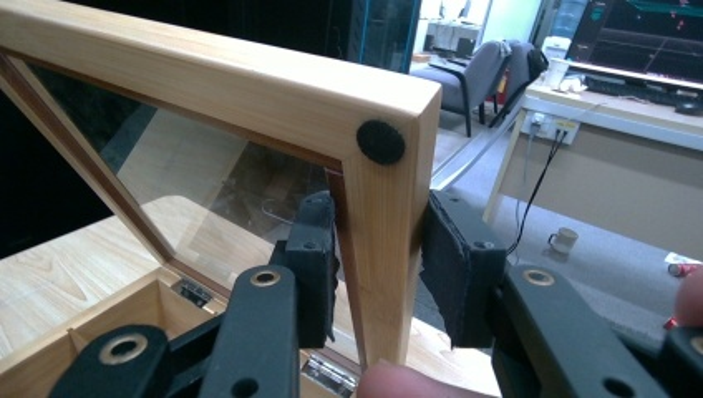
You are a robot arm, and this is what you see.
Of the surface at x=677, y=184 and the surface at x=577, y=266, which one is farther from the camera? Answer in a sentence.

Looking at the surface at x=577, y=266 and the surface at x=677, y=184, the one further back is the surface at x=577, y=266.

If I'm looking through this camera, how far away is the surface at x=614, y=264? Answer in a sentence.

From where the picture was taken, the surface at x=614, y=264 is about 5.5 feet away.

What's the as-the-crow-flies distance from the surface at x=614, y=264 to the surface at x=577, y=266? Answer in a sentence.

distance from the surface at x=614, y=264 to the surface at x=577, y=266 is roughly 0.7 feet

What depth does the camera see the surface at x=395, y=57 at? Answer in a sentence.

The range from the camera to the surface at x=395, y=57 is 5.8 feet.

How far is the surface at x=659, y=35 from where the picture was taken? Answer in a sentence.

From the lens, the surface at x=659, y=35 is about 4.3 feet away.

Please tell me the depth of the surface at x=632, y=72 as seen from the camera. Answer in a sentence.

In this image, the depth of the surface at x=632, y=72 is roughly 4.5 feet.

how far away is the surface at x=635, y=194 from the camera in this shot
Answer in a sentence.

From the viewpoint of this photo, the surface at x=635, y=194 is 3.9 feet away.

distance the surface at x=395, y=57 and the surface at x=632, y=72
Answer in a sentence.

The surface at x=395, y=57 and the surface at x=632, y=72 sit about 3.2 feet from each other.

